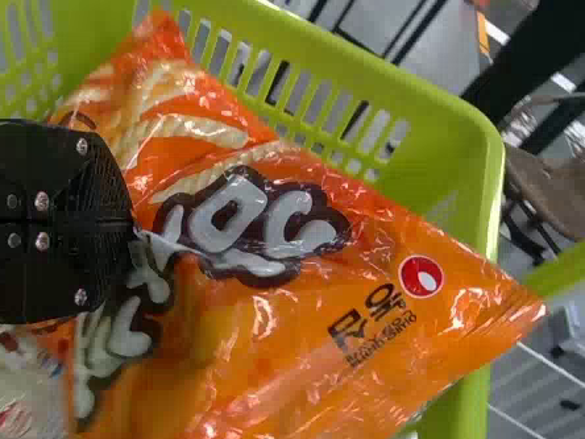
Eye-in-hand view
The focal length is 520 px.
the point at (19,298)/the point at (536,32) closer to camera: the point at (19,298)
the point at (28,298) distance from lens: 13 cm
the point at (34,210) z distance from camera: 13 cm
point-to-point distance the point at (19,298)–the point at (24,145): 4 cm
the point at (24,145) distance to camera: 12 cm
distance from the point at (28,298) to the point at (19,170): 3 cm
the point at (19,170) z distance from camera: 12 cm
